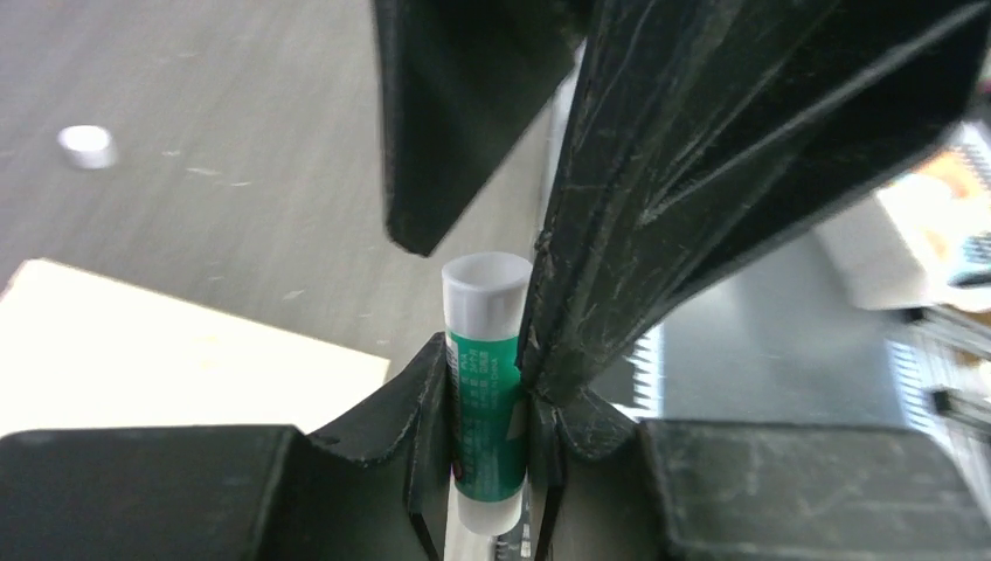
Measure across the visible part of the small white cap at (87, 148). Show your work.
Real size ≈ 2.8 cm
Edge pixels: (87, 125), (87, 168)
Size in pixels = 168 − 125 = 43 px
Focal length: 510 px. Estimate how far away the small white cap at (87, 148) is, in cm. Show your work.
Depth = focal length × real size / size in pixels = 510 × 2.8 / 43 = 33.2 cm
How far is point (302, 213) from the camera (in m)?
0.380
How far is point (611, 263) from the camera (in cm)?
6.9
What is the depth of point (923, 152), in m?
0.074
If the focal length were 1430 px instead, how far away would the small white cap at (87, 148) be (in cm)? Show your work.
Depth = focal length × real size / size in pixels = 1430 × 2.8 / 43 = 93.1 cm
